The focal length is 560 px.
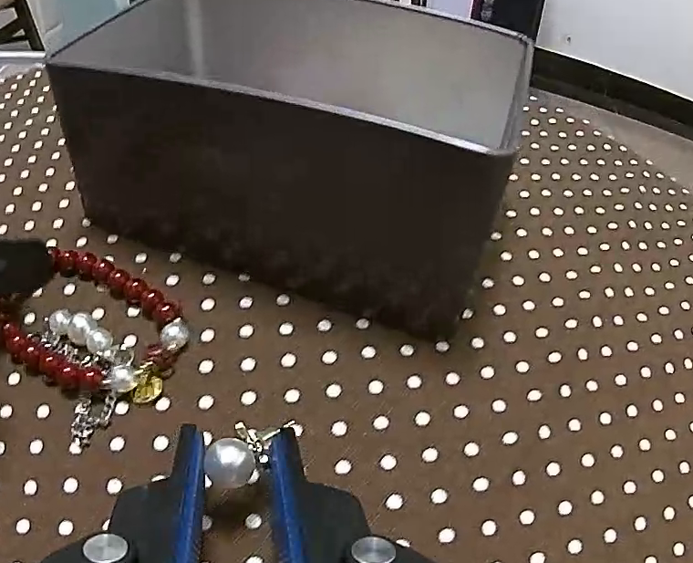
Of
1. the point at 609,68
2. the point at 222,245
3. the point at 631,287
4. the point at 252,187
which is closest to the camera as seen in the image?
the point at 252,187

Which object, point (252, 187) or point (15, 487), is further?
point (252, 187)

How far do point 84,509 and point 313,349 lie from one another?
3.07 inches

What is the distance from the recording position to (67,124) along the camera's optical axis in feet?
0.53

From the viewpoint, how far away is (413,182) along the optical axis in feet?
0.45

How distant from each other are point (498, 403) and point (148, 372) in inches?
3.92

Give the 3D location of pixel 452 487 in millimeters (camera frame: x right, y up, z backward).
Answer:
(29, -52, -138)

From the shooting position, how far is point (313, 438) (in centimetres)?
14.4

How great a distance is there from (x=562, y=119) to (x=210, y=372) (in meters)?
0.23

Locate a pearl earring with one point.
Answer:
(232, 465)

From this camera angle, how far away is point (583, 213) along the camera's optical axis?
225mm

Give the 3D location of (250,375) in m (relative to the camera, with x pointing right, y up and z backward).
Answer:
(-0.027, -0.026, -0.155)

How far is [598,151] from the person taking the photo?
264mm

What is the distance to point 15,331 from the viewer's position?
15.0cm

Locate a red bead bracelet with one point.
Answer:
(87, 361)

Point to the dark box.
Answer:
(290,220)

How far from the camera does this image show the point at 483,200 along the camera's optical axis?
5.24 inches

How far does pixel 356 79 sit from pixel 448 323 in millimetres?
109

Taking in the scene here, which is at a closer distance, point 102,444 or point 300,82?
point 102,444

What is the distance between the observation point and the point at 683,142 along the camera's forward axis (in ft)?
6.11
